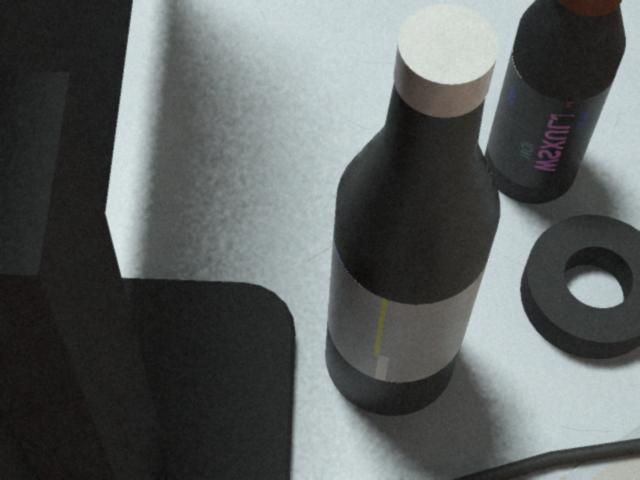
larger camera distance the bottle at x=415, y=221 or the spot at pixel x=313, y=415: spot at pixel x=313, y=415
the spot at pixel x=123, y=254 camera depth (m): 0.589
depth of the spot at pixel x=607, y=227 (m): 0.581
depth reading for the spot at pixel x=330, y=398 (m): 0.557
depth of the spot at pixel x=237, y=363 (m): 0.553
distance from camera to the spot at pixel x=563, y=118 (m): 0.543
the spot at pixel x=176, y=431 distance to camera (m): 0.536
